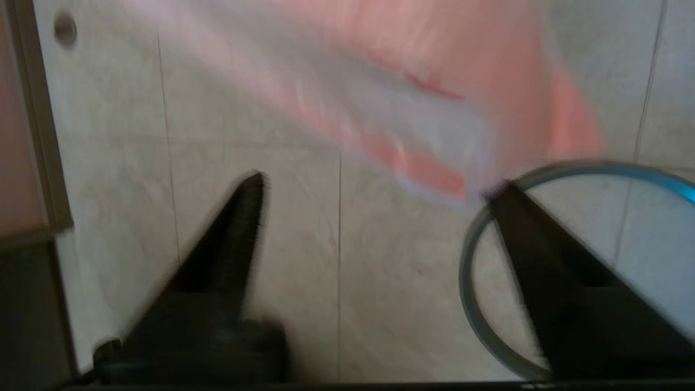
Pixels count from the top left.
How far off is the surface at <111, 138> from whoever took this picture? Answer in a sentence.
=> From where the picture was taken, the surface at <111, 138> is about 60.2 cm away.
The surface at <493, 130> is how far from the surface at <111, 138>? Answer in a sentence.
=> Measured in 3D, the distance from the surface at <111, 138> to the surface at <493, 130> is 61.4 cm.
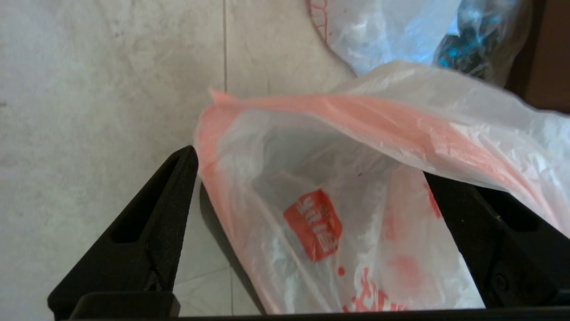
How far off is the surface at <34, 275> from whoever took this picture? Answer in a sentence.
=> From where the picture was taken, the surface at <34, 275> is about 32.1 cm away.
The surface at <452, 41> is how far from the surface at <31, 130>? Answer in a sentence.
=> Measured in 3D, the distance from the surface at <31, 130> to the surface at <452, 41> is 68.7 cm.
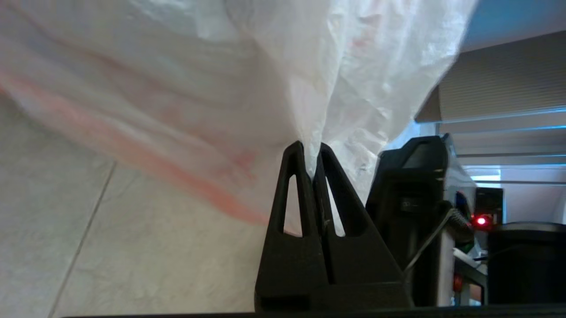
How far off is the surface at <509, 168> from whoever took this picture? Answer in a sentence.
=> From where the picture was taken, the surface at <509, 168> is about 166.1 cm away.
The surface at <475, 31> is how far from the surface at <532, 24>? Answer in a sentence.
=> Measured in 3D, the distance from the surface at <532, 24> to the surface at <475, 31> is 15.4 cm.
